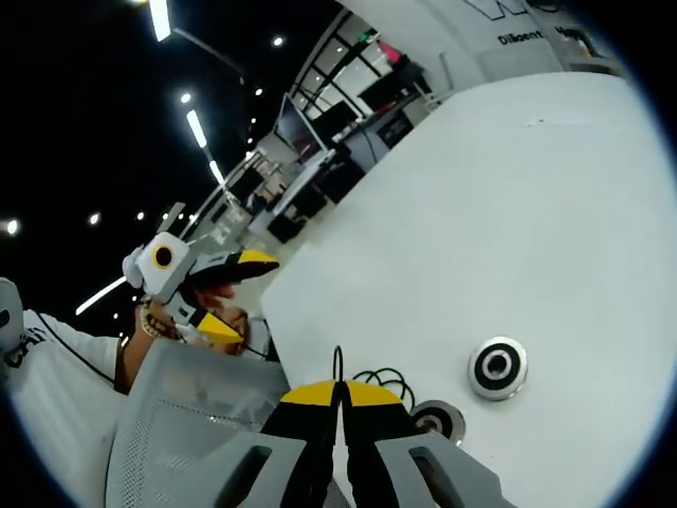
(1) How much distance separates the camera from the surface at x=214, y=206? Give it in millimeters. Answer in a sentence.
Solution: In this image, the depth of the surface at x=214, y=206 is roughly 4617 mm.
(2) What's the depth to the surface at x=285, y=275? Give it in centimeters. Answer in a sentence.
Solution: The surface at x=285, y=275 sits 51.9 cm from the camera.
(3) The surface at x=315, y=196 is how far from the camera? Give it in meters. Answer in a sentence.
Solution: The camera is separated from the surface at x=315, y=196 by 3.366 m.
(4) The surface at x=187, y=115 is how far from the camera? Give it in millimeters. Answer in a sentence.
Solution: The distance from the camera to the surface at x=187, y=115 is 1729 mm.
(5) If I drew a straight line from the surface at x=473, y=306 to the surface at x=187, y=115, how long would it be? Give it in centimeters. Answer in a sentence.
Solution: As the crow flies, the surface at x=473, y=306 to the surface at x=187, y=115 is 313.7 cm.
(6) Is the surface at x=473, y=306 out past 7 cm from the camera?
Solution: Yes.
